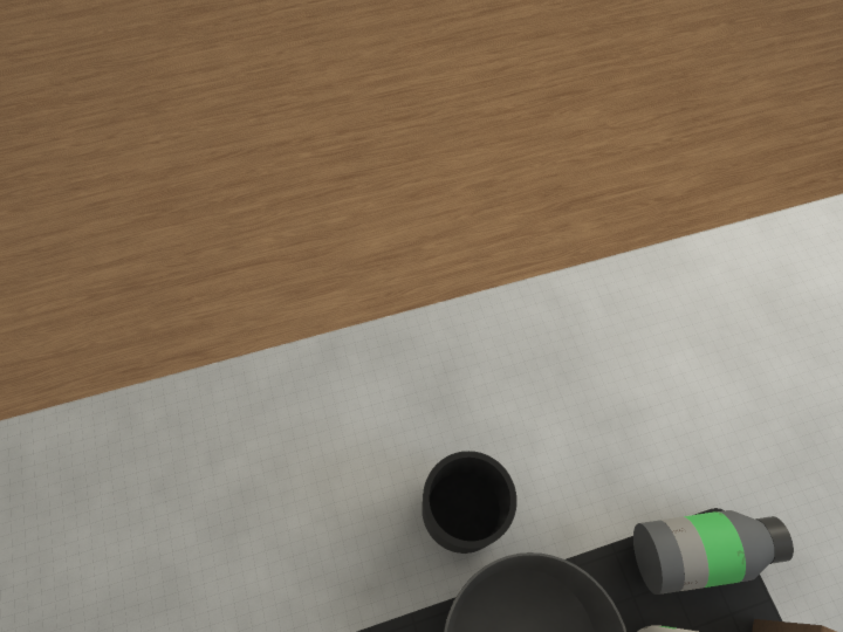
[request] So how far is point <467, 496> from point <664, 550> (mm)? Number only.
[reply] 138
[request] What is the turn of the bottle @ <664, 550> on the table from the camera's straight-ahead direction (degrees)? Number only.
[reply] 81
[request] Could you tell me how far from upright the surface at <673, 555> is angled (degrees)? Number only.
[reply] 89
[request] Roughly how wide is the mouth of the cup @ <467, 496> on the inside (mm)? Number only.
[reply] 53
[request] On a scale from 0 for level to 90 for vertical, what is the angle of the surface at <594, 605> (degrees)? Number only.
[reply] 80
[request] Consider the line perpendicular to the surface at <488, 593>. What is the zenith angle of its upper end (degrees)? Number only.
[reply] 0
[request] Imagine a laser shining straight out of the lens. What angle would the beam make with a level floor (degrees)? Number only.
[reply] 67
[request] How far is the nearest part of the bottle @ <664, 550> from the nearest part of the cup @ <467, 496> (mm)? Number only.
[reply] 91
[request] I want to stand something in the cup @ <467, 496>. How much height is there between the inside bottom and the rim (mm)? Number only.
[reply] 60
